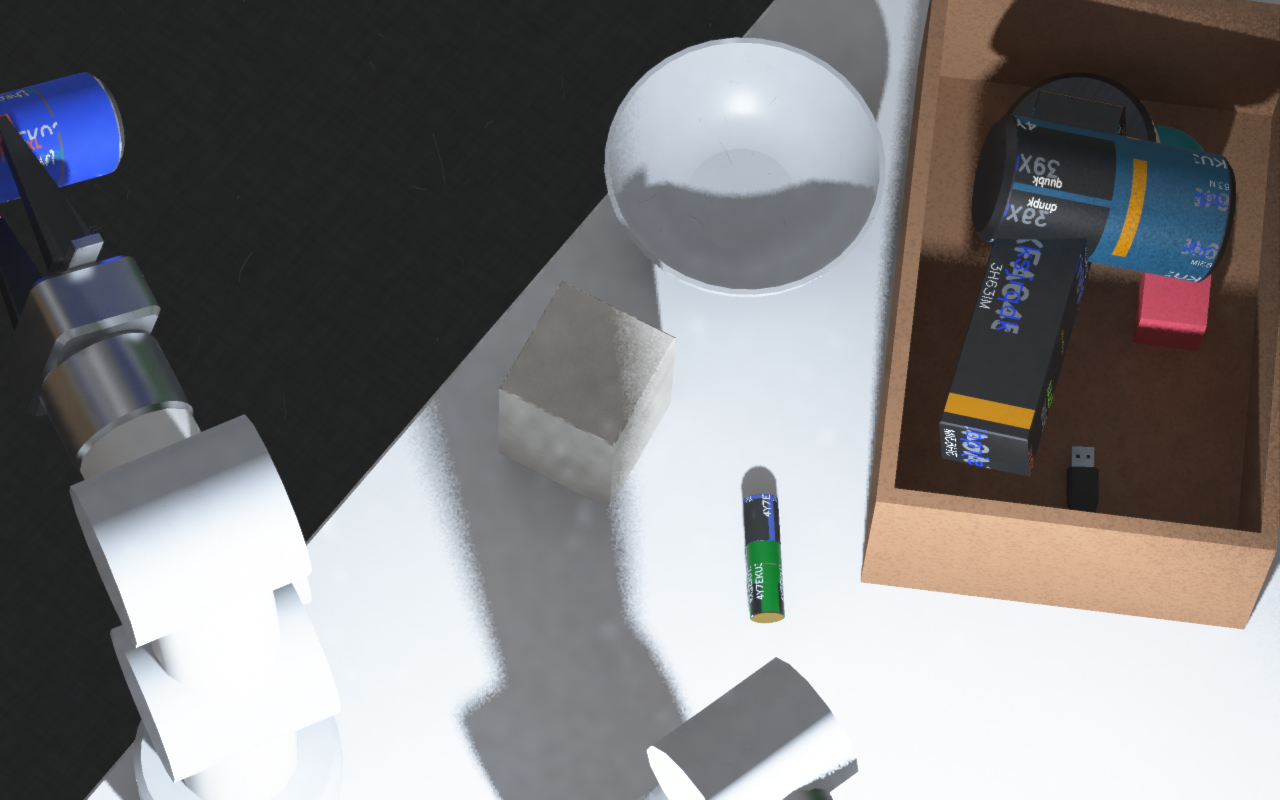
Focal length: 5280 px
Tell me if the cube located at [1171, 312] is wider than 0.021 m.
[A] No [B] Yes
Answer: B
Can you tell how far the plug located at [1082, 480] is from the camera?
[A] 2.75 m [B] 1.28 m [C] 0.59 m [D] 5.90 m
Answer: A
